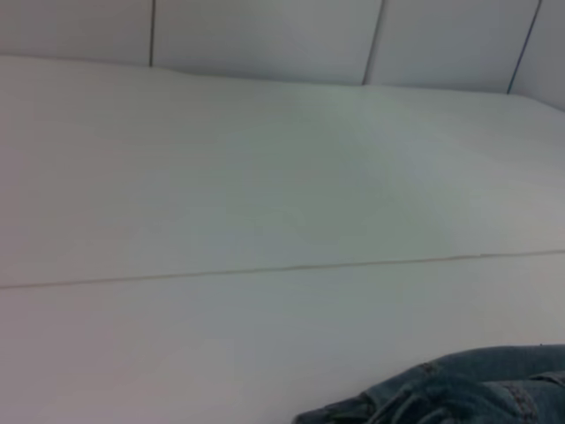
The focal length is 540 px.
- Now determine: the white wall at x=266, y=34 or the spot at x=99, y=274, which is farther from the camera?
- The white wall at x=266, y=34
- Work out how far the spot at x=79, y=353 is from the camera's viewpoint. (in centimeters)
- About 30.4 cm
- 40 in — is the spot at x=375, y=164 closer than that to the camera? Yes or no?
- Yes
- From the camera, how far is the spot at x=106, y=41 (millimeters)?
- About 854 mm
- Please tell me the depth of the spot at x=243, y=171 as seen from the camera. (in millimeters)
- About 572 mm
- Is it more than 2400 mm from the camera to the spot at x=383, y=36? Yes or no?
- No
